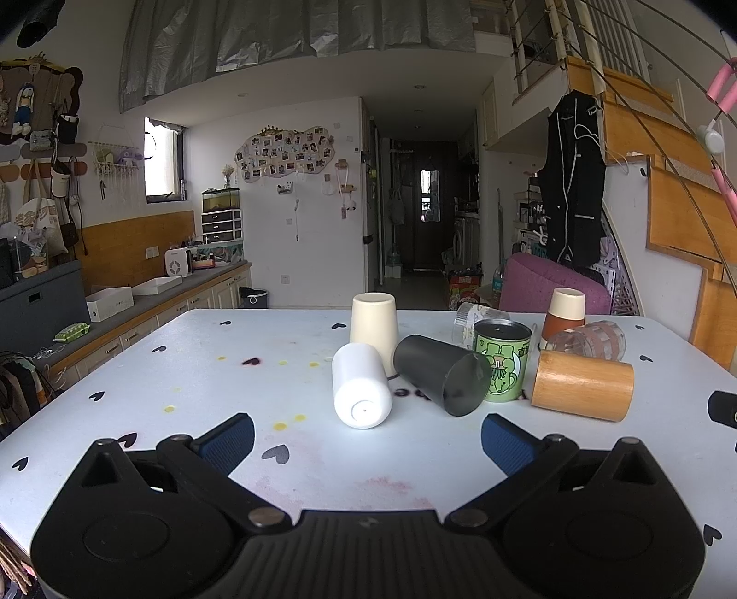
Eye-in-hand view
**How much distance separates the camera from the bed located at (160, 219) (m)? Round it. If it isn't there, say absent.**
absent

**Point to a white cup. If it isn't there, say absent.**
(362, 386)

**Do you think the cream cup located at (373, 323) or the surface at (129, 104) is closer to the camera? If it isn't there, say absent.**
cream cup located at (373, 323)

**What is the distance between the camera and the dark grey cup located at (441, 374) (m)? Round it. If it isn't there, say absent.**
0.33

